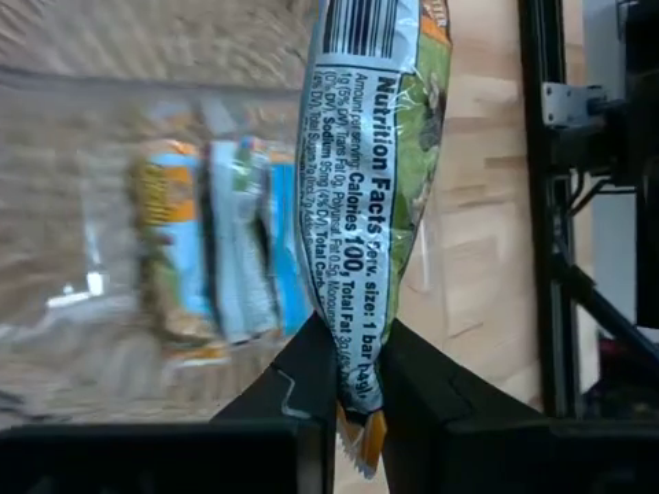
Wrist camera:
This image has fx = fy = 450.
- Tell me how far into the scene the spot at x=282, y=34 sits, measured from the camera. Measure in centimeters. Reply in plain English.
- The distance from the camera to the spot at x=282, y=34 is 32.2 cm.
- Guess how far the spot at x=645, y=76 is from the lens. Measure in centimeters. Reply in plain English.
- The spot at x=645, y=76 is at a depth of 34.3 cm.
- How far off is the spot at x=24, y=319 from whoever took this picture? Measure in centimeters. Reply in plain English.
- From the lens, the spot at x=24, y=319 is about 22.3 cm away.
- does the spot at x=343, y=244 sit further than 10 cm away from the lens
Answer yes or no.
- No.
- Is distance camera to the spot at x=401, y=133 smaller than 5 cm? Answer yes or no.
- No.
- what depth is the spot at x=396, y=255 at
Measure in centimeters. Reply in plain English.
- Seen from the camera, the spot at x=396, y=255 lies at a depth of 8.8 cm.
